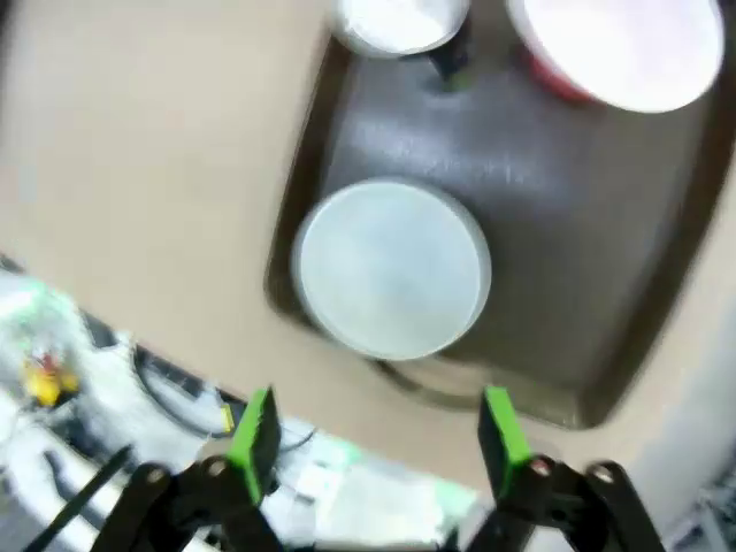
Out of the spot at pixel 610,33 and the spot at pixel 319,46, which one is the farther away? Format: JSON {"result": "spot at pixel 319,46"}
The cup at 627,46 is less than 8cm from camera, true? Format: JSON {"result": false}
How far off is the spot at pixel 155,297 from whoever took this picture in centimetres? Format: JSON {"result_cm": 36.9}
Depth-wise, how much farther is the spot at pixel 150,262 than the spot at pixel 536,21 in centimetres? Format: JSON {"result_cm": 22.2}
